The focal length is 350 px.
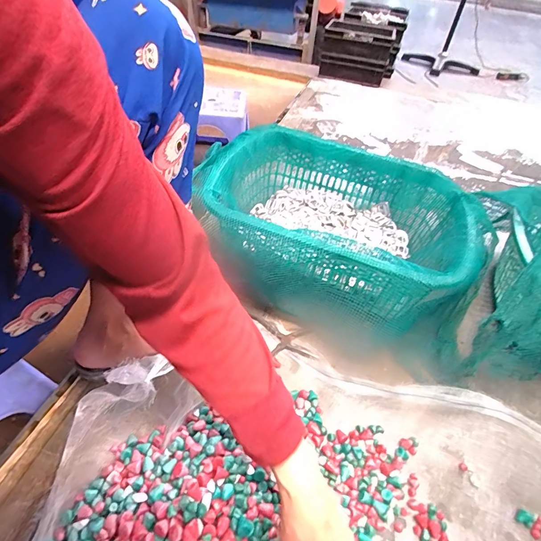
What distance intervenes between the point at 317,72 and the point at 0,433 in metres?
1.968

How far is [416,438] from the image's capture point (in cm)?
48.5

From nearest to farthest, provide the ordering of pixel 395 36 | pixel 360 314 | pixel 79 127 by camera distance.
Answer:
pixel 79 127
pixel 360 314
pixel 395 36

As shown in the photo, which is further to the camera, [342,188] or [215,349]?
[342,188]

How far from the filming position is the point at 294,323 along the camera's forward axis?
23.70 inches

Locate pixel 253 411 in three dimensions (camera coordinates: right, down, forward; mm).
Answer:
(-14, 122, 298)

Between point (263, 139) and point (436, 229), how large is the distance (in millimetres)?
407

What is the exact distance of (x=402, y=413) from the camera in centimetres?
51.2

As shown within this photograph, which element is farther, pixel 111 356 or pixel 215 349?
pixel 111 356

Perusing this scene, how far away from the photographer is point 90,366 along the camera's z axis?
47.3cm

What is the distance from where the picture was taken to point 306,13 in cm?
196.6

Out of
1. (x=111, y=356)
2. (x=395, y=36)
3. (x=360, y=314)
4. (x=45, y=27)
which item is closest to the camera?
(x=45, y=27)

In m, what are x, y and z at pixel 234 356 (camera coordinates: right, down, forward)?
(-0.031, 0.074, 0.296)

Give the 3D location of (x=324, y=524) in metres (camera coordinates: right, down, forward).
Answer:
(0.046, 0.219, 0.298)

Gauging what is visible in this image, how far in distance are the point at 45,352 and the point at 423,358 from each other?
689mm

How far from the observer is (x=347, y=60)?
5.821 feet

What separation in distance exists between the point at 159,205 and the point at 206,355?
0.131 m

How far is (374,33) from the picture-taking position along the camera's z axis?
1.738 metres

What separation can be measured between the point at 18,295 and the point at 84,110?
0.247 m

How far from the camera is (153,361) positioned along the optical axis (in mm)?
436

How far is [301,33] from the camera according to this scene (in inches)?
79.40

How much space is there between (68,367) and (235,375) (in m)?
0.536

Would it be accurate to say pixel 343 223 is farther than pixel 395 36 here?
No
